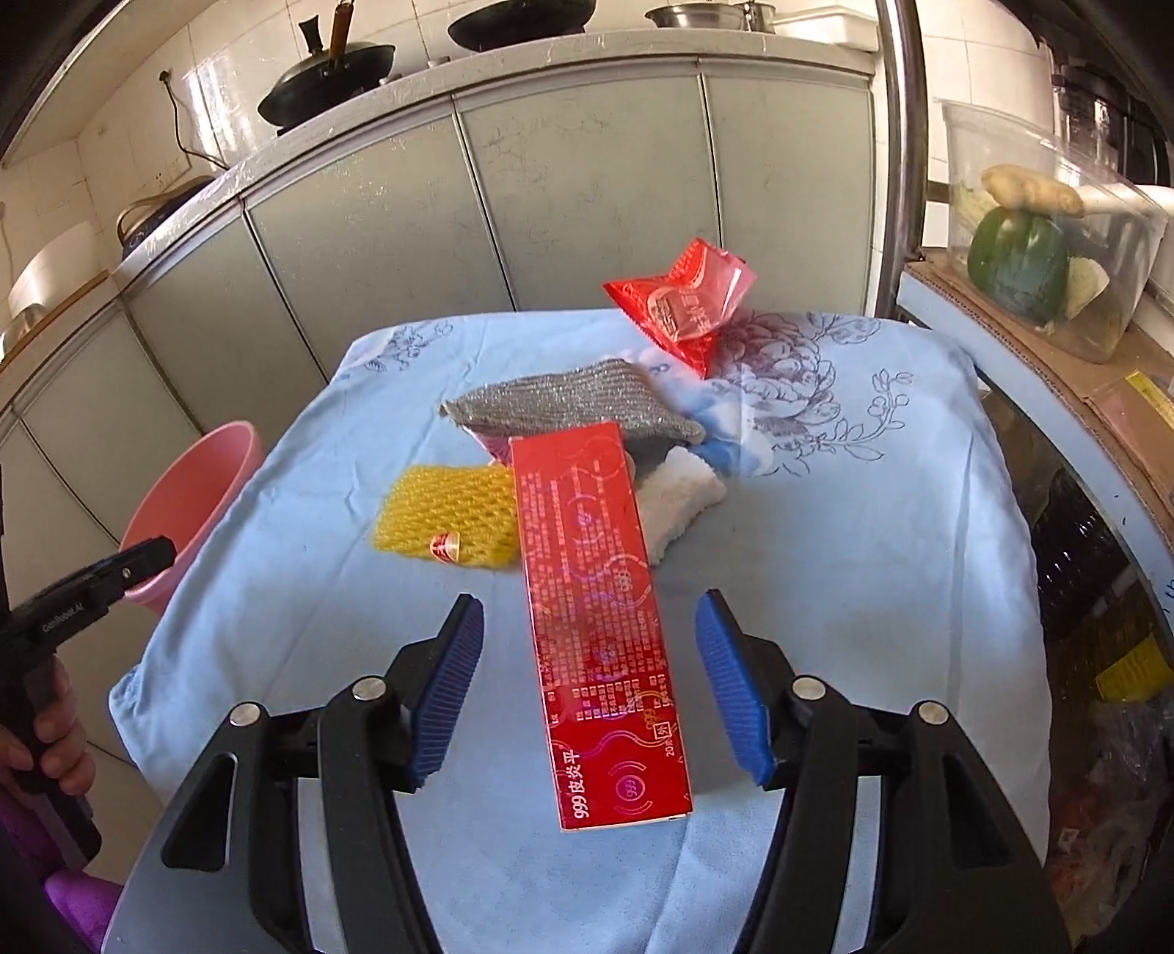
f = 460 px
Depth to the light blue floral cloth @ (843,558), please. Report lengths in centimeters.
About 17.3 cm
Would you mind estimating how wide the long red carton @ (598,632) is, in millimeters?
About 38 mm
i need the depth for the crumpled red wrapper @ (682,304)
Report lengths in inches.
About 10.0 in
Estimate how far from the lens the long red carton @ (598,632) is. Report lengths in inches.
About 5.2 in
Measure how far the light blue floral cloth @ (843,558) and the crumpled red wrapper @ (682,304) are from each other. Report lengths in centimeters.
About 17.2 cm
